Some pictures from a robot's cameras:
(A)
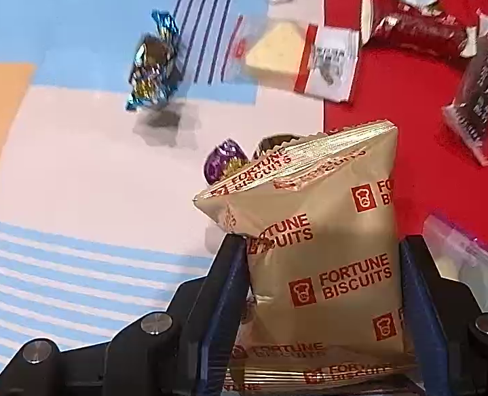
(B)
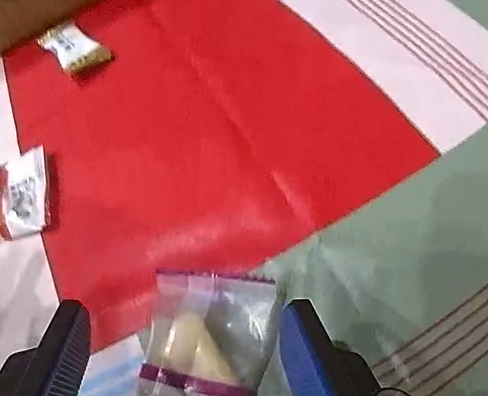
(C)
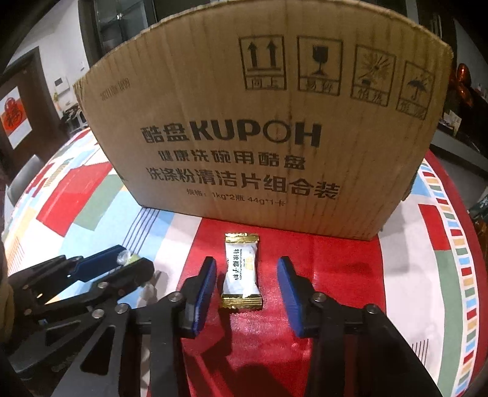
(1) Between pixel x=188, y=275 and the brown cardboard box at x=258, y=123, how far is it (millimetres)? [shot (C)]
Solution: Roughly 116mm.
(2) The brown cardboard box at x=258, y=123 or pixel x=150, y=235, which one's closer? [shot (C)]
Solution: It's the brown cardboard box at x=258, y=123.
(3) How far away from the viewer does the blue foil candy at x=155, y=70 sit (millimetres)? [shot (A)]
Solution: 163mm.
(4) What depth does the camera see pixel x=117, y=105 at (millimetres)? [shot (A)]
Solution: 176mm, roughly.
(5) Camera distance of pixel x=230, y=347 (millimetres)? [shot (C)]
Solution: Depth: 97mm.
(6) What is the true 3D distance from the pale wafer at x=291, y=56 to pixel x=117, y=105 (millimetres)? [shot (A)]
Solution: Approximately 81mm.
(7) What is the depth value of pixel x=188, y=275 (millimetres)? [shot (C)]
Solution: Roughly 133mm from the viewpoint.
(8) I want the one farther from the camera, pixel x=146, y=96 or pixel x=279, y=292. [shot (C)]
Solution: pixel x=279, y=292
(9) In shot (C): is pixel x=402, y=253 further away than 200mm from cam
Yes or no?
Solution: no
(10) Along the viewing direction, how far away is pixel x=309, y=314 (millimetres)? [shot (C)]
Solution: Maybe 68mm.
